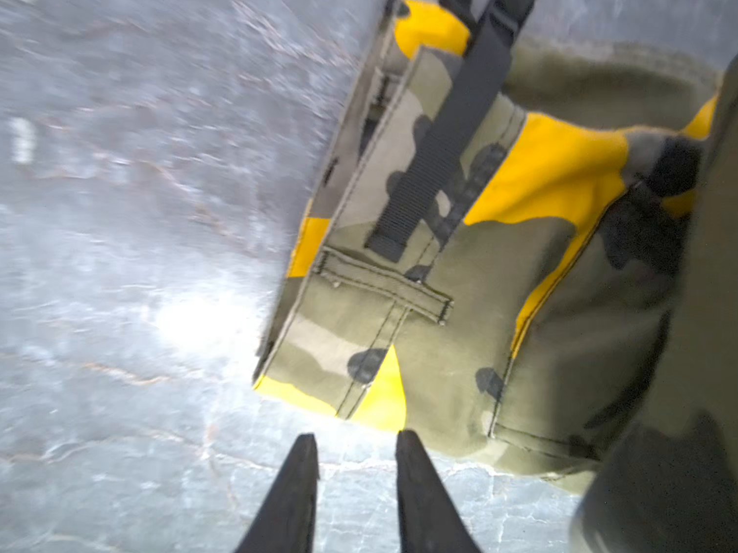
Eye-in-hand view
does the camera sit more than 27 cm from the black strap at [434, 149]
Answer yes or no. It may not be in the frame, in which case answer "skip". no
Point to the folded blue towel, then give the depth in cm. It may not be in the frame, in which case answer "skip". skip
